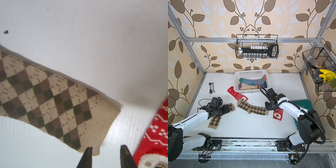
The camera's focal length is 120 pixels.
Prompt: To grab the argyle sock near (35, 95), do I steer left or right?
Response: left

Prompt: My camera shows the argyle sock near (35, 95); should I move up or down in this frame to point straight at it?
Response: up

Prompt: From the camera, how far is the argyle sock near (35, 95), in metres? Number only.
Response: 0.153

